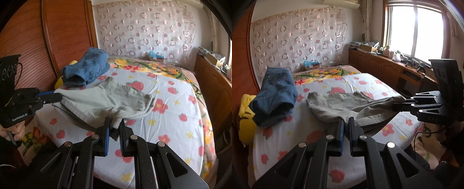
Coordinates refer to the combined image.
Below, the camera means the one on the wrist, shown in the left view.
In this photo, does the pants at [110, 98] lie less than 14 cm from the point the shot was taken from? no
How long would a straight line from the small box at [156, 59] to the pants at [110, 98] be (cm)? approximately 175 cm
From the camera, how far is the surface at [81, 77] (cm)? approximately 36 cm
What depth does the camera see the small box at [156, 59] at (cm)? approximately 158 cm
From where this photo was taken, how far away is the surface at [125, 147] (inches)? approximately 3 in
